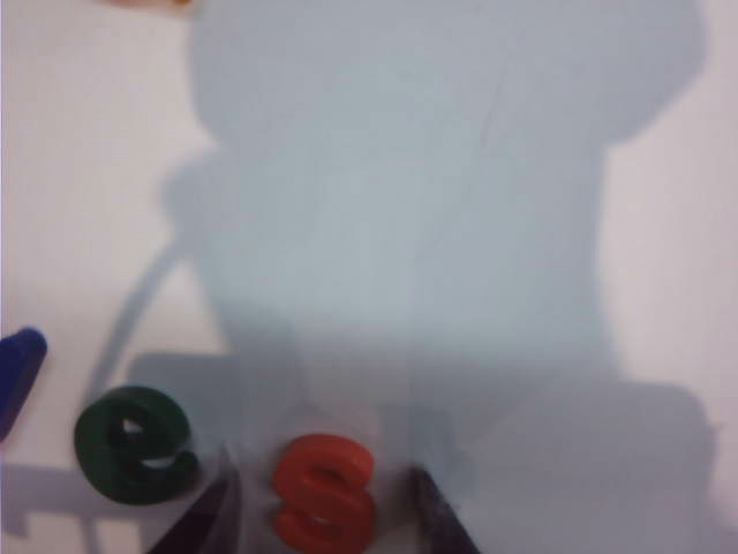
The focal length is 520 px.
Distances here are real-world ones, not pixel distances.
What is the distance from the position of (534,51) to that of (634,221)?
0.032m

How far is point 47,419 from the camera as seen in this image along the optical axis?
0.110 m

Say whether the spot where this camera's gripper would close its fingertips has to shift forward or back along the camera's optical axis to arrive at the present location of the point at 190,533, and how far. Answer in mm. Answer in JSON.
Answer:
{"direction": "back", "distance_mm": 18}

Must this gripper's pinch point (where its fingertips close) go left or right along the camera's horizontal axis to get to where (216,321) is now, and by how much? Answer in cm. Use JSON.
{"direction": "left", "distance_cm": 2.1}

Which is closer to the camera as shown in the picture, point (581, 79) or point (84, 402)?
point (581, 79)

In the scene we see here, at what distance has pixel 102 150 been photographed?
95mm

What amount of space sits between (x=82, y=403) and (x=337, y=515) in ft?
0.185

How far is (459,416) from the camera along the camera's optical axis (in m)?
0.098

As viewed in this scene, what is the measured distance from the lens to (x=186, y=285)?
9.9 centimetres

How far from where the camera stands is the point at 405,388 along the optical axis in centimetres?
9.8

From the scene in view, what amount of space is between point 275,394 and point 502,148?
0.062m

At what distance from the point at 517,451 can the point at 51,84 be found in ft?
0.352

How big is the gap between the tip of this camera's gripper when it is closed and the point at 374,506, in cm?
1.4

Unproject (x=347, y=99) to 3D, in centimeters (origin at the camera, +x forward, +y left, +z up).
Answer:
(8.7, 0.5, 2.9)

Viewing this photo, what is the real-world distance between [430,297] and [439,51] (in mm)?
41

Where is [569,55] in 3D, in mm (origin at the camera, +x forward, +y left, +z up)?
(82, -30, 34)

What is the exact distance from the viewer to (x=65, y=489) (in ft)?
0.372

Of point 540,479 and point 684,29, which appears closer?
point 684,29

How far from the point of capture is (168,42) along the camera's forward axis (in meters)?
0.089

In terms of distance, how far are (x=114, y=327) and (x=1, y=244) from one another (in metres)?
0.027

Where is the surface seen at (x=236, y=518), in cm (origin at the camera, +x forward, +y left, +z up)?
(9.2, 2.4, -4.2)

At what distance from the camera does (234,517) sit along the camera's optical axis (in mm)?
90

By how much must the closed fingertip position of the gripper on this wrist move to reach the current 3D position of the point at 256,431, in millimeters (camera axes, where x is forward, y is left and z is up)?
(8, 15, 6)

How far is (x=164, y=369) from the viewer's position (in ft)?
0.339
